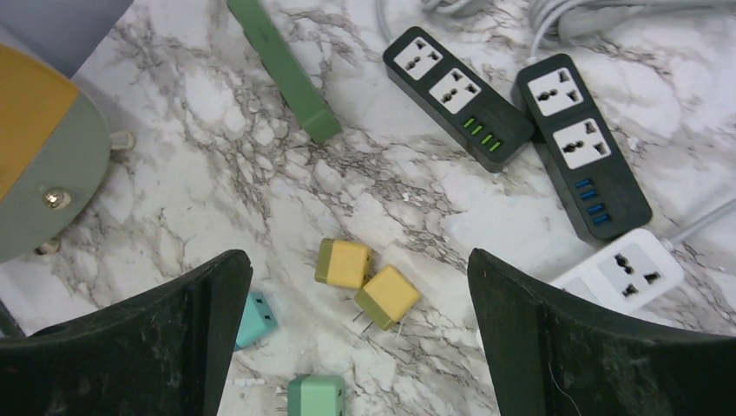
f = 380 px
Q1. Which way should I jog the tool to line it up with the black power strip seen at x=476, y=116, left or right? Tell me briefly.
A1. I'm going with right.

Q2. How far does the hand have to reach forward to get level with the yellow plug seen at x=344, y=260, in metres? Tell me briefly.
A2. I'd say 0.102 metres.

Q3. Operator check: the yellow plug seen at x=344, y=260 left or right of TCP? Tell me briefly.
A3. My answer: left.

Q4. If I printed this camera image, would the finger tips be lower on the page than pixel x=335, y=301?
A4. No.

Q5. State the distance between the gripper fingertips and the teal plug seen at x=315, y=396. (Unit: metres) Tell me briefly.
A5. The gap is 0.228 metres.

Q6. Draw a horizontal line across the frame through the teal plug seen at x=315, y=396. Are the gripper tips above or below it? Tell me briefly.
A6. In the frame, the gripper tips are above the teal plug seen at x=315, y=396.

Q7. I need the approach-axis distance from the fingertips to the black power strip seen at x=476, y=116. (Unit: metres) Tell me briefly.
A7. 0.196 metres.

